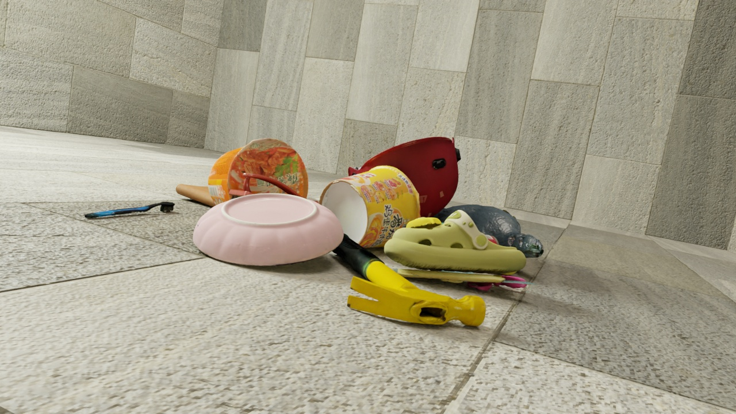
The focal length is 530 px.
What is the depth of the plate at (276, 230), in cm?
68.3
